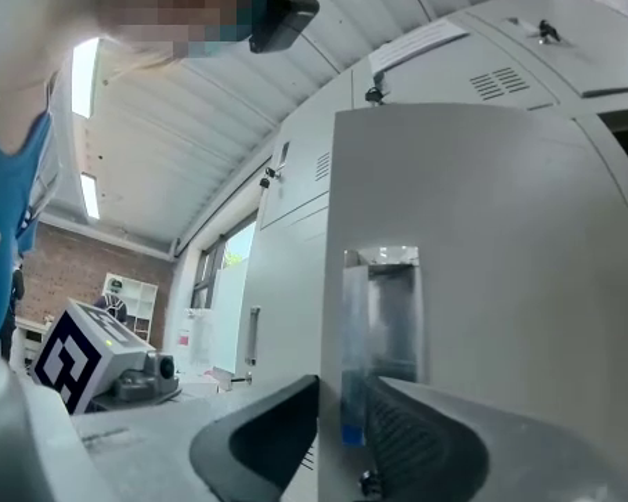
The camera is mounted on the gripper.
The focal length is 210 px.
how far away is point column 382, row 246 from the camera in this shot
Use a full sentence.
The camera is separated from point column 382, row 246 by 127 mm.
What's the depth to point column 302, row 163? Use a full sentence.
Along the camera's viewing axis, point column 302, row 163 is 443 mm out.
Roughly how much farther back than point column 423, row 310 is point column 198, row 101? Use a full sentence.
The depth offset of point column 198, row 101 relative to point column 423, row 310 is 1421 mm.
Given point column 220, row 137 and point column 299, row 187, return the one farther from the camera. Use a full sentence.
Checking point column 220, row 137 against point column 299, row 187, the farther from the camera turns out to be point column 220, row 137.
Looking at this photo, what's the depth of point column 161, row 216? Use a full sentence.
Point column 161, row 216 appears at a camera distance of 3254 mm.
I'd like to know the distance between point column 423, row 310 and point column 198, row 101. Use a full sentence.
The estimated distance from point column 198, row 101 to point column 423, row 310 is 2217 mm.
